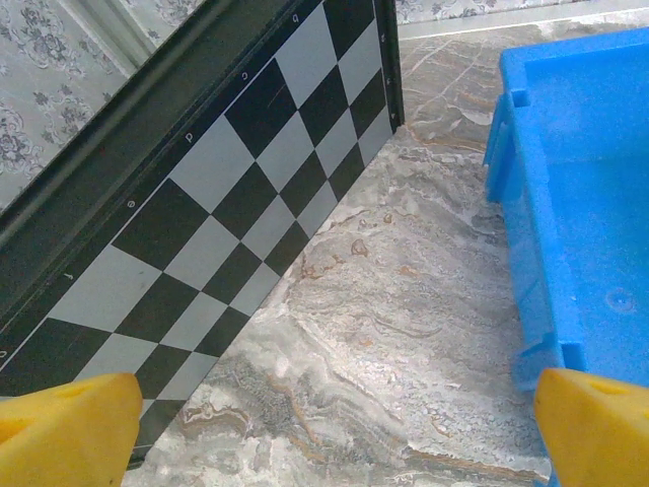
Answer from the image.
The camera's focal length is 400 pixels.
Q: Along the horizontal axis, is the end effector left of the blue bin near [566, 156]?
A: Yep.
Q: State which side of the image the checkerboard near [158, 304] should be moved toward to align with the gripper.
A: Right.
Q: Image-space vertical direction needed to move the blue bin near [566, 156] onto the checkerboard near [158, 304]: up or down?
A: Down.
